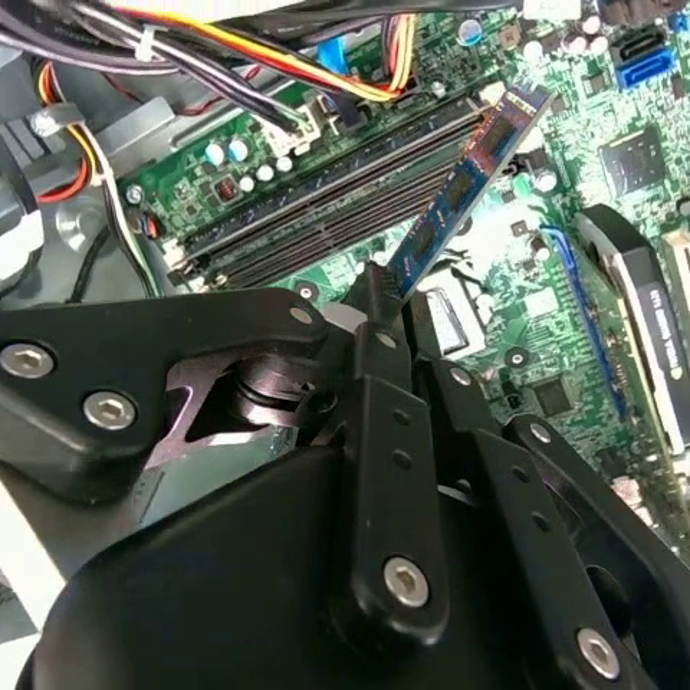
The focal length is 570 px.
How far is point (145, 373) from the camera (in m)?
0.082
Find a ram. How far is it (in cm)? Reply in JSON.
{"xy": [469, 178], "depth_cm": 15.6}
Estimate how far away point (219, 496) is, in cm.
7.5
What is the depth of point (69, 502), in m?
0.072
